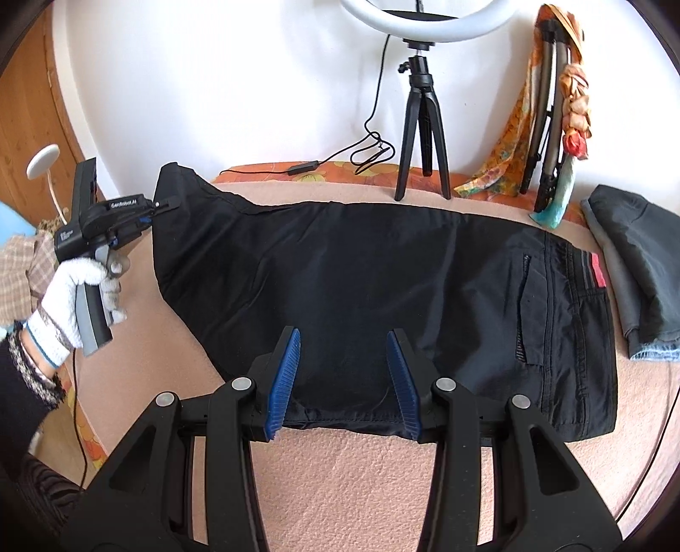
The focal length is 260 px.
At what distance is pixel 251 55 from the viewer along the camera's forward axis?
38.0 cm

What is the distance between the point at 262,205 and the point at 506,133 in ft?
1.335

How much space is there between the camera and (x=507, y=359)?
0.591 ft

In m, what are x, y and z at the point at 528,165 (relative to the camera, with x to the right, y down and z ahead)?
(0.290, -0.160, 0.311)

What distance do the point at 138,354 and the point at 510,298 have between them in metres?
0.418

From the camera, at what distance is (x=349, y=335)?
22.5cm

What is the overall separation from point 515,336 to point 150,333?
0.404 meters

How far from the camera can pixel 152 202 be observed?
258mm

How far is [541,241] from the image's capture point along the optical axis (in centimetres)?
23.3

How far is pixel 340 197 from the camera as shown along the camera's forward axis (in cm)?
39.5

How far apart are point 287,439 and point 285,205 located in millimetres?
302

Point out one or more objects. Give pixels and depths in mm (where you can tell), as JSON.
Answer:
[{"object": "black pants", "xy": [361, 276], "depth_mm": 272}, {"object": "peach blanket", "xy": [340, 475], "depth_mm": 147}, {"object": "ring light", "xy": [419, 15]}, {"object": "folded grey garment", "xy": [638, 263]}, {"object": "small black tripod", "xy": [423, 125], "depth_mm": 322}, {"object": "orange patterned cloth", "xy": [514, 140], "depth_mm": 302}]

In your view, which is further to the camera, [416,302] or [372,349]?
[416,302]

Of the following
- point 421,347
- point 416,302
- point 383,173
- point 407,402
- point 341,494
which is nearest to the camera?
point 407,402

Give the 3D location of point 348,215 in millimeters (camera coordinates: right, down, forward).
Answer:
(9, -67, 332)

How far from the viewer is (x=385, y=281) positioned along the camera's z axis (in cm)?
26.3

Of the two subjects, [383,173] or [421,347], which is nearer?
[421,347]

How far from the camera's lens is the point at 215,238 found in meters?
0.338
